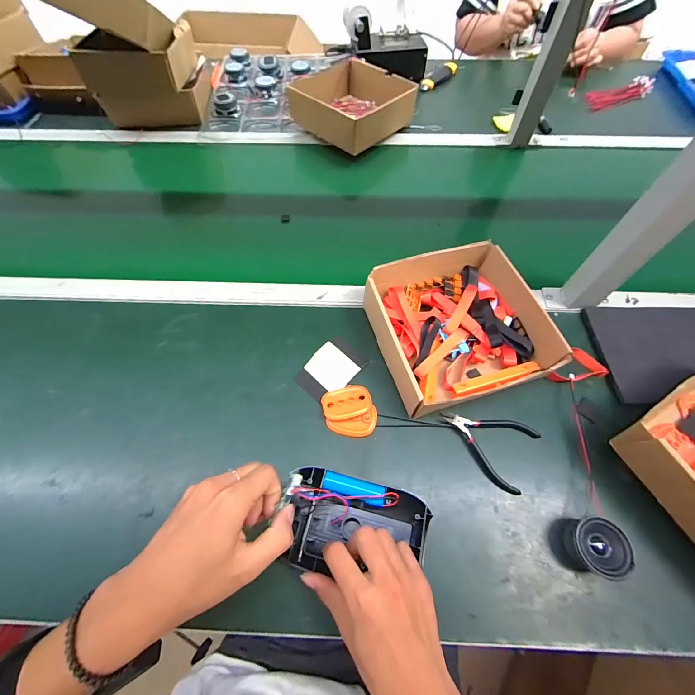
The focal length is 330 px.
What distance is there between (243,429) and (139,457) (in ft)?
0.425

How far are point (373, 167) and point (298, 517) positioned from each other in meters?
0.755

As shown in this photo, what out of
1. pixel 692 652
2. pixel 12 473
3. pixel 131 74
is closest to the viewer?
pixel 692 652

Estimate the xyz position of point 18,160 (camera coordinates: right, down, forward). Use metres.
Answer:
(-0.946, -0.538, 0.941)

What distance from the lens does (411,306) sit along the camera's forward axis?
1.601 feet

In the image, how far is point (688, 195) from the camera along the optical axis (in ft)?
1.105

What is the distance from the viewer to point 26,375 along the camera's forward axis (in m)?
0.456

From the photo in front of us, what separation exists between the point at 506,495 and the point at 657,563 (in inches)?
6.38

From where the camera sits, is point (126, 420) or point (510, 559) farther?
point (126, 420)

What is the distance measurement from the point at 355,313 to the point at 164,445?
314mm

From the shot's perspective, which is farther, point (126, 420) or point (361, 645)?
point (126, 420)

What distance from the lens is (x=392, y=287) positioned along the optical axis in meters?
0.485

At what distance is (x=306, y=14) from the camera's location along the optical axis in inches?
79.22

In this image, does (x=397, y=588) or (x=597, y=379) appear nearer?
(x=397, y=588)

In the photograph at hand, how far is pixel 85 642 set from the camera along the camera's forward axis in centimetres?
22.1

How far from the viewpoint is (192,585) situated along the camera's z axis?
0.232m

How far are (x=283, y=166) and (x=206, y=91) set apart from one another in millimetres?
253

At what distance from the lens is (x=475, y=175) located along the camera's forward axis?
30.69 inches

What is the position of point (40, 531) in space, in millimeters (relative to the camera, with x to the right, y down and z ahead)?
(-350, 211, 374)

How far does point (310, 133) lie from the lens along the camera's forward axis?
735mm

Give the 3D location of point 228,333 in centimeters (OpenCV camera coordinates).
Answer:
(-17.6, -2.1, 48.3)

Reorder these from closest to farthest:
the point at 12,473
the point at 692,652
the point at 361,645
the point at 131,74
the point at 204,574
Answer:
the point at 204,574, the point at 361,645, the point at 692,652, the point at 12,473, the point at 131,74

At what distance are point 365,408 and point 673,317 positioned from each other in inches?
17.61
